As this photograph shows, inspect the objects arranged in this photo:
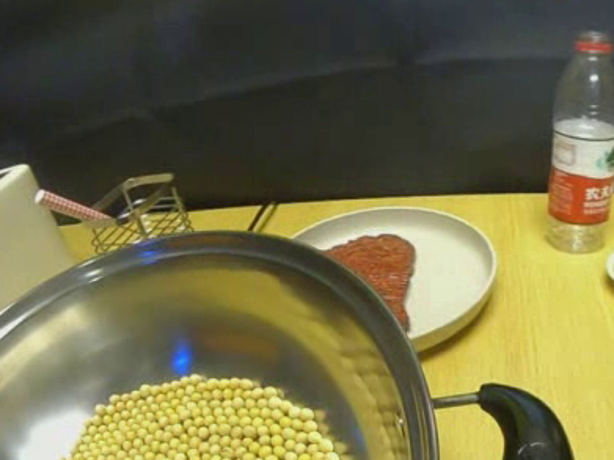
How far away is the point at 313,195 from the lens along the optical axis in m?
0.651

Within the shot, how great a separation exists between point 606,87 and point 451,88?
202mm

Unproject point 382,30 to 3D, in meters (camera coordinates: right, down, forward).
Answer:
(0.068, -0.253, 0.520)

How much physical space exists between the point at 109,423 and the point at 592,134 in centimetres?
42.7

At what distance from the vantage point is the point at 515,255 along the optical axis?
0.445 m

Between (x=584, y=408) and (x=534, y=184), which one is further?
(x=534, y=184)

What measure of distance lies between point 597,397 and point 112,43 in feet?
2.283

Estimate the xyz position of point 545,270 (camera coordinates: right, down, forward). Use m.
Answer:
(0.212, 0.039, 0.413)

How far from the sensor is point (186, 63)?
0.601 metres

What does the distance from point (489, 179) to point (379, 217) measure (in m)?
0.165

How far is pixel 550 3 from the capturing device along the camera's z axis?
44.7cm

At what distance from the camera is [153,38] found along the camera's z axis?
0.587m

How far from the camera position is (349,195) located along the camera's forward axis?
63.8 cm

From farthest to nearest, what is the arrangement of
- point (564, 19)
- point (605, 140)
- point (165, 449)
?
1. point (564, 19)
2. point (605, 140)
3. point (165, 449)

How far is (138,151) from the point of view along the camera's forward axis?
679 millimetres

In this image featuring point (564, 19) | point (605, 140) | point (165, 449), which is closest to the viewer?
point (165, 449)

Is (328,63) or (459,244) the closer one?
(459,244)

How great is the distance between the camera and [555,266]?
0.417m

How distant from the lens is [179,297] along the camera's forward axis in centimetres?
26.5

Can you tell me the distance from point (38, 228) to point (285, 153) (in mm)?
314

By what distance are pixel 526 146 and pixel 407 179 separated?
0.151 metres

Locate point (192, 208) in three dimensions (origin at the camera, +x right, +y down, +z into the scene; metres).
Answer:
(-0.164, -0.038, 0.706)

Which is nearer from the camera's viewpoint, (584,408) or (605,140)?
(584,408)
